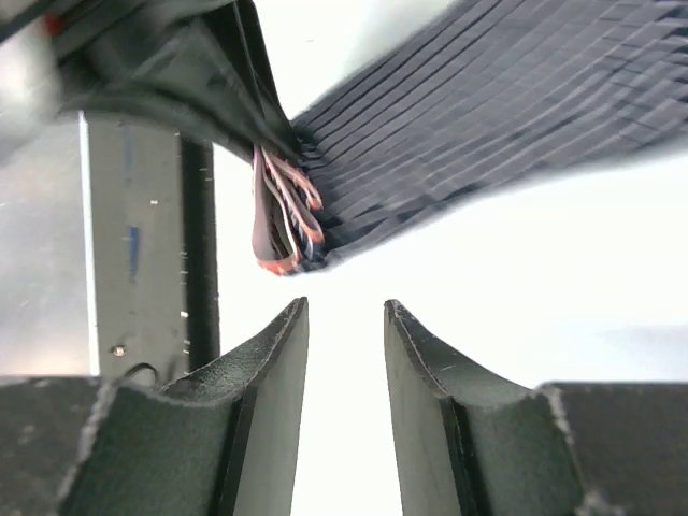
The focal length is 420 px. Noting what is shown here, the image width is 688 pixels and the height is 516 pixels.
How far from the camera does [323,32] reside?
240 mm

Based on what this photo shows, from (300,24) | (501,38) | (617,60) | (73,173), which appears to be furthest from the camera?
(73,173)

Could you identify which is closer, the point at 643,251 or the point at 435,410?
the point at 435,410

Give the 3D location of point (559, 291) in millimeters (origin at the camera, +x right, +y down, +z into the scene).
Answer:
(93, 14, 184)

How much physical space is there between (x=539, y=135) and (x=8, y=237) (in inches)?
20.88

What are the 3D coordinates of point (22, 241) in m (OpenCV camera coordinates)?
(-0.344, -0.021, 0.437)

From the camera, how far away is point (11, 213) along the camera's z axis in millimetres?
446

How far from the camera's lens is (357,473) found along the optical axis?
0.244m

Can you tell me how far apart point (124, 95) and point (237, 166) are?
140 mm

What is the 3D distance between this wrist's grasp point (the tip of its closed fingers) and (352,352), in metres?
0.098

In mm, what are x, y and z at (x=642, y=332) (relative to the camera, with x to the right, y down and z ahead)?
(120, 29, 169)

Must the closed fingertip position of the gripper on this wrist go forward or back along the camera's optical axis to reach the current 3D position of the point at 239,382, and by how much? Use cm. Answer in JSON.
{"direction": "back", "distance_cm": 7.2}

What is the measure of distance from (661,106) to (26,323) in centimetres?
55.9

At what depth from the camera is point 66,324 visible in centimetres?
40.0

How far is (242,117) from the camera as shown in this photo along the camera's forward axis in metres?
0.179

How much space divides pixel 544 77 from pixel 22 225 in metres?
0.500

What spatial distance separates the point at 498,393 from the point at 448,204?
150 millimetres

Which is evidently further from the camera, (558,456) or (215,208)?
(215,208)

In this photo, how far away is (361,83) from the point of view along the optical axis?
0.710ft

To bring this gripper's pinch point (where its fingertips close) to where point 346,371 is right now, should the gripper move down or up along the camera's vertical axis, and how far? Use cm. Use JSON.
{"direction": "down", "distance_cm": 4.7}

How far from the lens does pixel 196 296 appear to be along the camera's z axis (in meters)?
0.318

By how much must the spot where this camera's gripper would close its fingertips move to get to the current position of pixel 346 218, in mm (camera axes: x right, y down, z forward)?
(0, -39, 70)

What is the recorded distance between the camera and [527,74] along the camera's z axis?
174 millimetres

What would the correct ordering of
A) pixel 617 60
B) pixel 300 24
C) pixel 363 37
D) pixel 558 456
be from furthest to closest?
pixel 300 24 > pixel 363 37 > pixel 617 60 > pixel 558 456

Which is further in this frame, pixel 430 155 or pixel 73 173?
pixel 73 173

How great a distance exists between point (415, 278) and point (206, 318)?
0.181m

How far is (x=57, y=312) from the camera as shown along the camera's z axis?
1.339 feet
